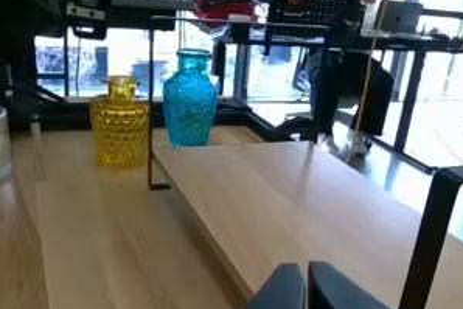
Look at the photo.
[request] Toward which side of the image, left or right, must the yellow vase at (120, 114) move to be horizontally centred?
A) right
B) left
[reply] A)
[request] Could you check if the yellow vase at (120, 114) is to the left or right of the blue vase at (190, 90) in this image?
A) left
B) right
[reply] A)
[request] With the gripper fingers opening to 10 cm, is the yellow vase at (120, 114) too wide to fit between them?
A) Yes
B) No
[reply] B)
